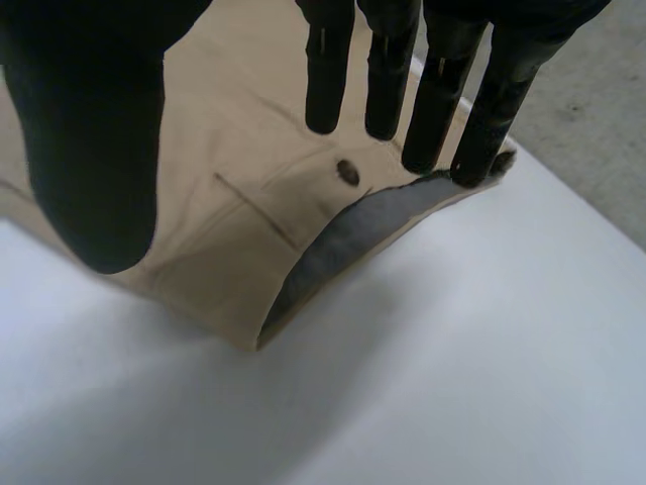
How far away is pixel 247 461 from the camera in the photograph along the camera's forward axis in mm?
213

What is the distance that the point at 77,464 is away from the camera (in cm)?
18.8

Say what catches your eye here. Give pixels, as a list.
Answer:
- pocket button (347, 172)

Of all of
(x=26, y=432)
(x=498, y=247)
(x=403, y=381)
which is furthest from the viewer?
(x=498, y=247)

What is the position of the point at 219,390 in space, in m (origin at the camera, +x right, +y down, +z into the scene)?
(-0.058, 0.088, 0.230)

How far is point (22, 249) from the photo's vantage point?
237 mm

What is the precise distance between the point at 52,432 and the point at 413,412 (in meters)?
0.209

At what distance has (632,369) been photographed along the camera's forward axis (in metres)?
0.368

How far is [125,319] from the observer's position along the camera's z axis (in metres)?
0.235

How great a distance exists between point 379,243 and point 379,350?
0.328 ft

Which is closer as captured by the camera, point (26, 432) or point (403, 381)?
point (26, 432)

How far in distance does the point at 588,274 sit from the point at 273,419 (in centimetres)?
39.0

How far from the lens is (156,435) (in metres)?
0.206

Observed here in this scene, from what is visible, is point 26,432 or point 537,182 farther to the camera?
point 537,182

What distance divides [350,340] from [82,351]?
0.547 feet

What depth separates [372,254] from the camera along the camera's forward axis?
1.117 ft

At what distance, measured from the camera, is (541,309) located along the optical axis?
375 millimetres

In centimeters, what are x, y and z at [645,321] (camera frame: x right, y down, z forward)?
(34.6, 8.8, 41.8)
